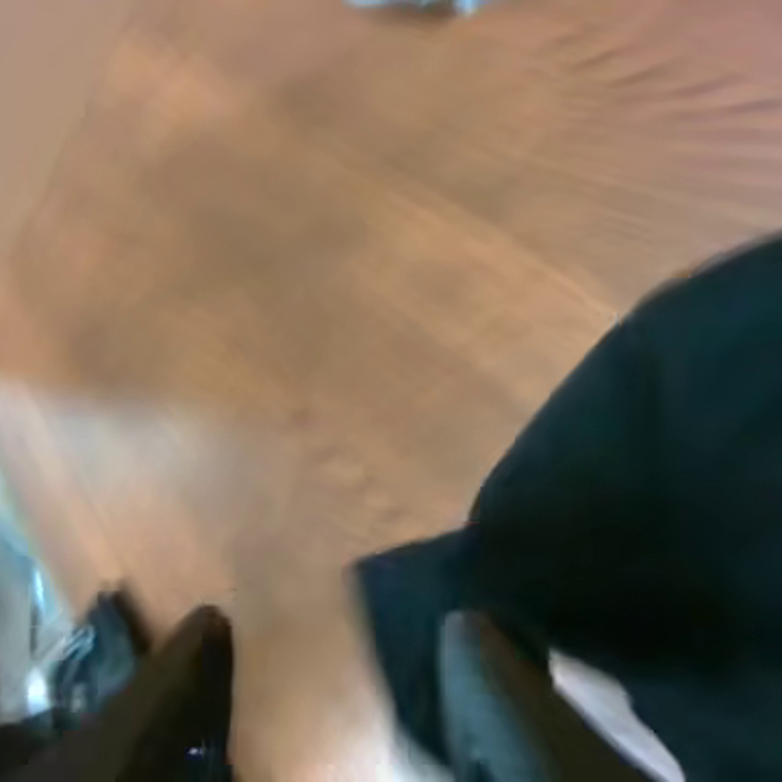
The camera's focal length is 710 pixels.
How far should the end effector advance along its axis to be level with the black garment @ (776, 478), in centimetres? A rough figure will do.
around 18 cm

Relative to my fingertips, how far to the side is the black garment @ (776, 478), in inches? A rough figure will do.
7 in to the right

